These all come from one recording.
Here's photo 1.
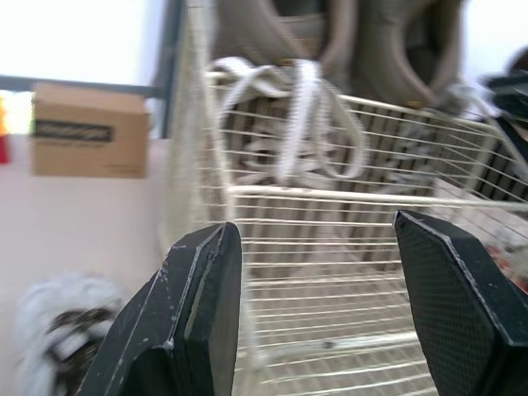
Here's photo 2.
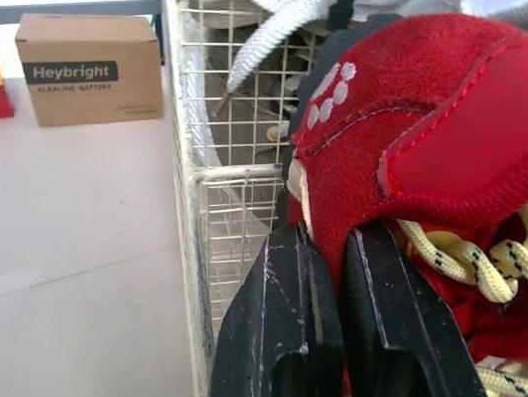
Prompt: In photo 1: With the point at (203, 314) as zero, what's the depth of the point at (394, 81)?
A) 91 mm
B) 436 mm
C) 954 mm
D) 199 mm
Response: D

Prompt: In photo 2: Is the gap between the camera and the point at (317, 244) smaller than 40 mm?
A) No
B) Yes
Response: A

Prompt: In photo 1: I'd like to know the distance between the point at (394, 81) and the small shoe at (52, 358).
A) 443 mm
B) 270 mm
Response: B

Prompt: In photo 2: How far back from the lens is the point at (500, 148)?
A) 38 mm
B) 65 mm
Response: B

